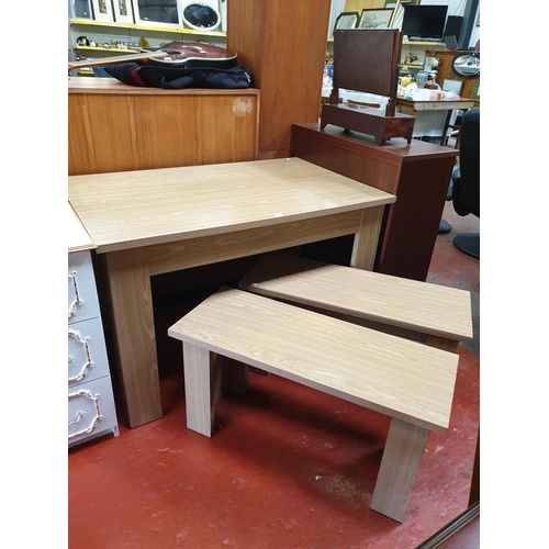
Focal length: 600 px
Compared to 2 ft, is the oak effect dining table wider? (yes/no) Yes
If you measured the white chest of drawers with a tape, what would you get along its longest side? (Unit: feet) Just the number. 2.4
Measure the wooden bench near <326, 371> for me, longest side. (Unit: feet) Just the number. 2.9
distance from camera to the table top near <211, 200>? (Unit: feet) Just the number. 7.1
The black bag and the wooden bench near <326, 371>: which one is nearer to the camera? wooden bench
